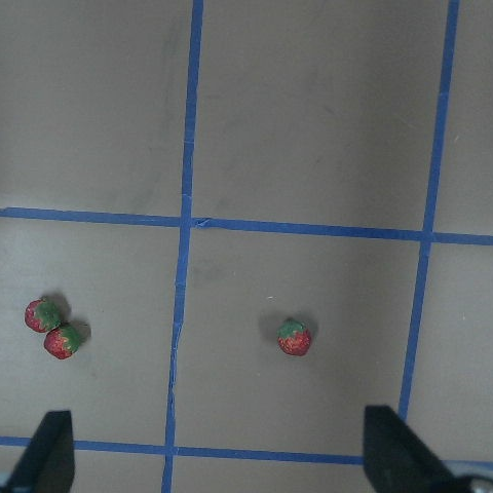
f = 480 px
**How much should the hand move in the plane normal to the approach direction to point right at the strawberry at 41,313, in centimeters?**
left 14.4 / down 3.4

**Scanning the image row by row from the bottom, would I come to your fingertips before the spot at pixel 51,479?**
no

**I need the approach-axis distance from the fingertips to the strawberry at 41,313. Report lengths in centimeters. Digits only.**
28.4

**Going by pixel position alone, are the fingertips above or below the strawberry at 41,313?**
below

